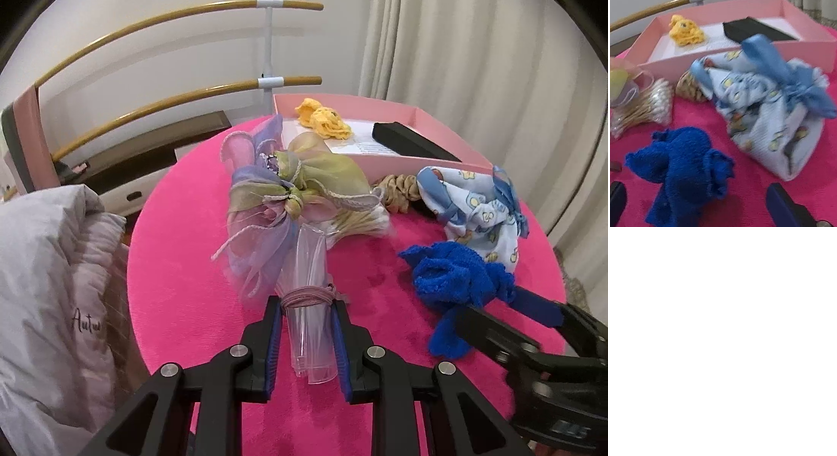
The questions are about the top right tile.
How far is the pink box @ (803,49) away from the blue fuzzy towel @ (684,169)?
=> distance from the pink box @ (803,49) to the blue fuzzy towel @ (684,169) is roughly 18.5 centimeters
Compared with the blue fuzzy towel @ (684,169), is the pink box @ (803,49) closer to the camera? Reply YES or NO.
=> NO
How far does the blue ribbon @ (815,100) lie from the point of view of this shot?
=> Along the camera's viewing axis, the blue ribbon @ (815,100) is 12.7 centimeters out.
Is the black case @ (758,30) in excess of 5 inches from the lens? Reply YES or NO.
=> YES
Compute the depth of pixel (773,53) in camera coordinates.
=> The camera is separated from pixel (773,53) by 12.8 centimeters.
